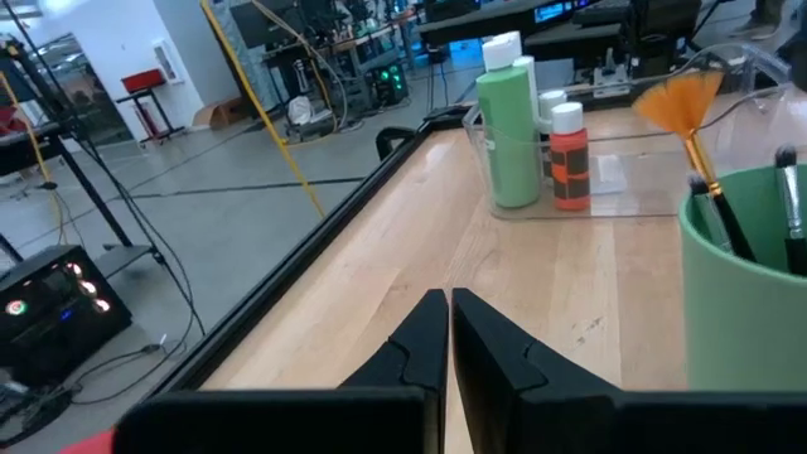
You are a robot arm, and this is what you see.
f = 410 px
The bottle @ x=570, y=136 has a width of 0.033 metres.
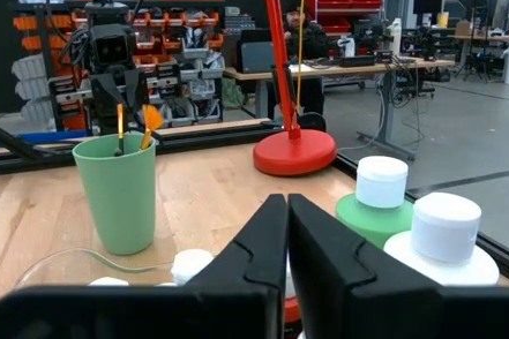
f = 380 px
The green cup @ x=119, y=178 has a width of 0.070 metres.
